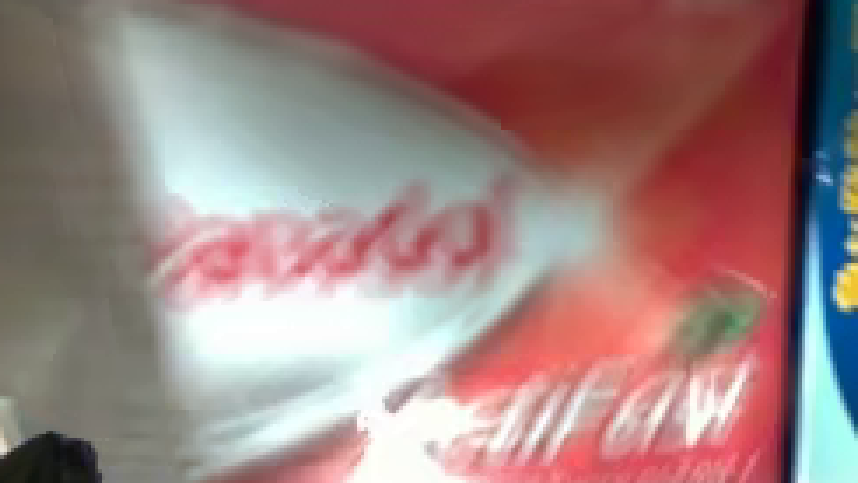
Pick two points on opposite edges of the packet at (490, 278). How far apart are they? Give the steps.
Real size ≈ 6.7 cm
Endpoints: (155, 313), (789, 247)
Size in the image = √((789 - 155)² + (313 - 247)²) = 637 px
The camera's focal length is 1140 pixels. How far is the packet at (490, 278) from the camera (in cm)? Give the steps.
Depth = focal length × real size / size in the image = 1140 × 6.7 / 637 = 12.0 cm
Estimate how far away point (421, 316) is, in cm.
11.8
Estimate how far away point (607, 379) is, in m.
0.12
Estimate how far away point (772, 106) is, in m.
0.12
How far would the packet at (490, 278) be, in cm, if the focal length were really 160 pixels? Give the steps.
Depth = focal length × real size / size in the image = 160 × 6.7 / 637 = 1.7 cm
